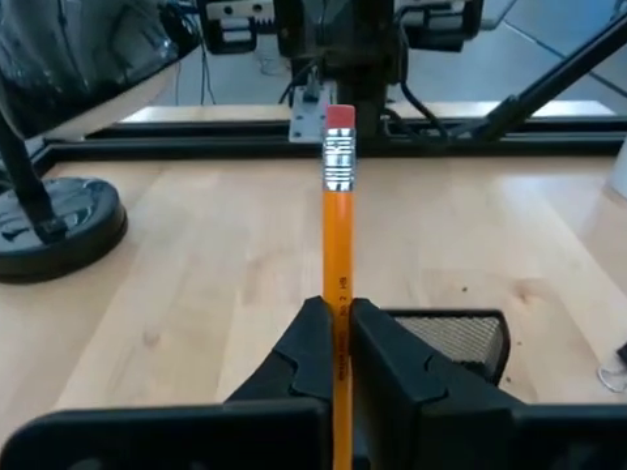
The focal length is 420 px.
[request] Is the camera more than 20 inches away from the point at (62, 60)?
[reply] No
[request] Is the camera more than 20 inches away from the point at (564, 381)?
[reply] No
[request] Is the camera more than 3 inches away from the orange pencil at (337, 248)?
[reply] Yes
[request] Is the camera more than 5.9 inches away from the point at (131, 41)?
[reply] Yes
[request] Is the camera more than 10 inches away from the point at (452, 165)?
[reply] Yes
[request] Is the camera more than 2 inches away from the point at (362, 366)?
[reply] Yes
